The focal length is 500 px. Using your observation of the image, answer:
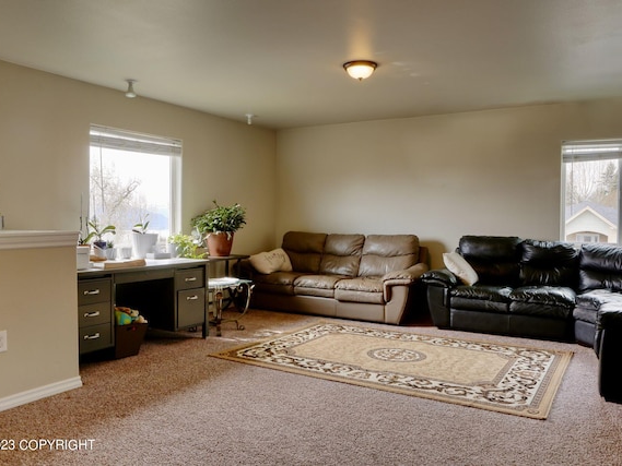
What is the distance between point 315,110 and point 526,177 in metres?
2.60

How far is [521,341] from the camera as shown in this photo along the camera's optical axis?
185 inches

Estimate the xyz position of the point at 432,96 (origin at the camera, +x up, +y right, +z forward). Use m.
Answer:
(1.44, 1.28, 5.22)

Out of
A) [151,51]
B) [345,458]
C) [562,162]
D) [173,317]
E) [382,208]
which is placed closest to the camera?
[345,458]

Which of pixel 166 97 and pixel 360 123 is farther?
pixel 360 123

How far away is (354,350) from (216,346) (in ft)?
4.07

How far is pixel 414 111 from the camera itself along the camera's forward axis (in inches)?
237

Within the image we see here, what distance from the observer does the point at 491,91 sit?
16.2ft

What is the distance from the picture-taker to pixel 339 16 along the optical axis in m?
3.11

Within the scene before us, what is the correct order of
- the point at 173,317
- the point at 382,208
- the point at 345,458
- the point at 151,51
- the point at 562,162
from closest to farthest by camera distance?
the point at 345,458, the point at 151,51, the point at 173,317, the point at 562,162, the point at 382,208

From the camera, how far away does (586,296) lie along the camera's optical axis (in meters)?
4.47

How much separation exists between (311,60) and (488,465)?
3.13m

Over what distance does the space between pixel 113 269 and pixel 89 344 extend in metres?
0.60

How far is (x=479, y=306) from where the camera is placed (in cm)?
493

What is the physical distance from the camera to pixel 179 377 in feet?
11.9

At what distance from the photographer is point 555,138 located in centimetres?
552

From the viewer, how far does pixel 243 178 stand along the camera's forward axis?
680cm

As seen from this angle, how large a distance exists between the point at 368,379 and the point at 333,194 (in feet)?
12.5

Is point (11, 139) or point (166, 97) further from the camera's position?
point (166, 97)

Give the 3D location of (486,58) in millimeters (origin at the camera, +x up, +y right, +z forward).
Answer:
(1384, 1393, 3902)

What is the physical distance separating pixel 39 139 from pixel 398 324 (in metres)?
3.92

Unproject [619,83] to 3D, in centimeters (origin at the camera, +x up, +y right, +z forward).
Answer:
(140, 288, 458)

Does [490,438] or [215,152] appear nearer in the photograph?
[490,438]
